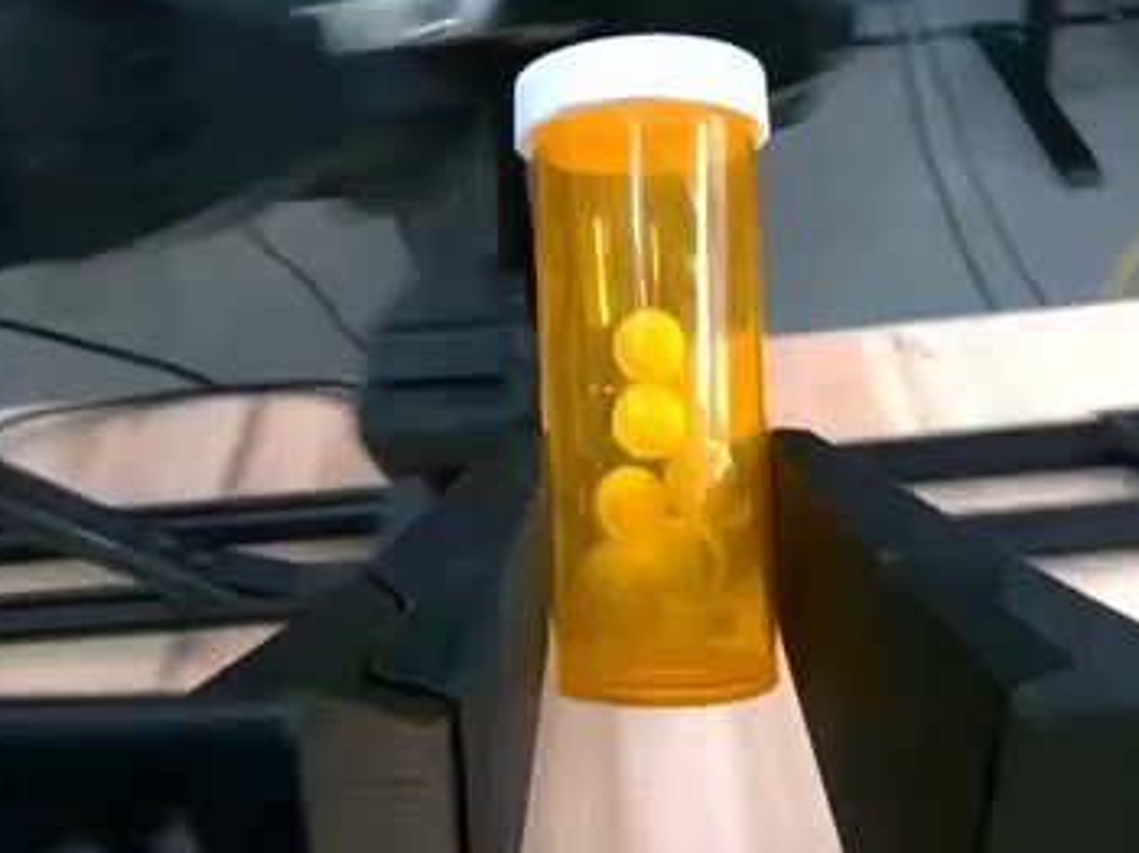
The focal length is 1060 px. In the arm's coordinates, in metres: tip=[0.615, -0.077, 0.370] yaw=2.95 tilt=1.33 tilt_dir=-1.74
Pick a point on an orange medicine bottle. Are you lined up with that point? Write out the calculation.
Orange medicine bottle: pixel (645, 405)
Spot straight below the gripper: (674, 472)
Gap right in the image ≈ -0.002 m
Gap up in the image ≈ -0.004 m
Image right, in the arm's axes = (cos(yaw), sin(yaw)) = (cos(2.95), sin(2.95)) = (-0.982, 0.190)
Image up, in the arm's axes = (-sin(yaw), cos(yaw)) = (-0.190, -0.982)
Move = gap right × image right + gap up × image up = -0.002 × (-0.982, 0.190) + (-0.004) × (-0.190, -0.982) = (0.003, 0.004) m
Target = tip + move = (0.615, -0.077) + (0.003, 0.004) = (0.618, -0.073) m
Length of the move = √(0.003² + 0.004²) = 0.005 m
Lined up (within 0.02 m)? 0.005 < 0.02, so yes
